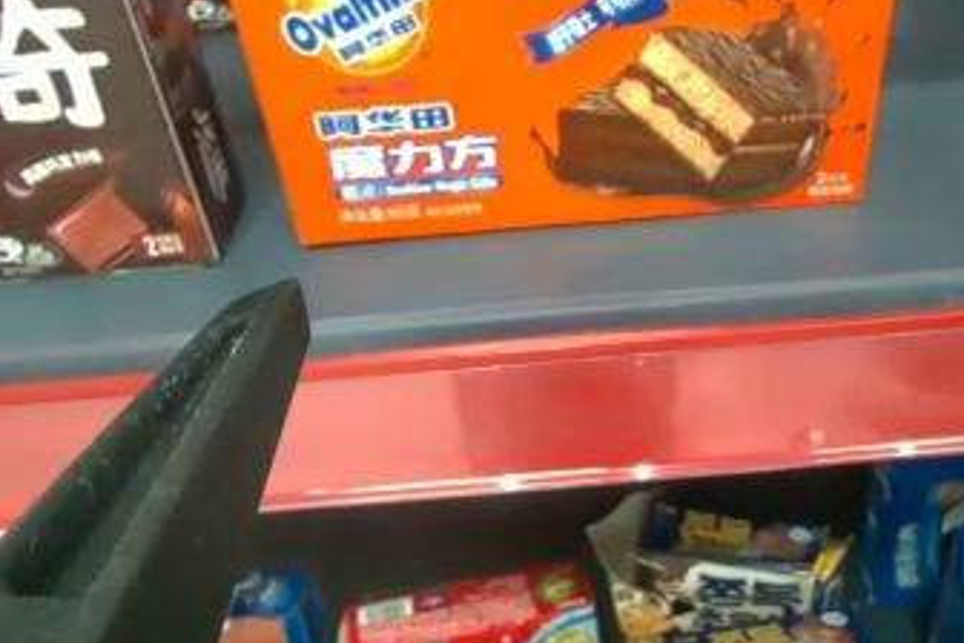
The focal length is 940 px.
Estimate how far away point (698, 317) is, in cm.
25.7
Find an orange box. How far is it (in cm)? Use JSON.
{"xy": [569, 30], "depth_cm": 24.8}
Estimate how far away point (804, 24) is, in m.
0.250
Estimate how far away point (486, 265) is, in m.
0.275
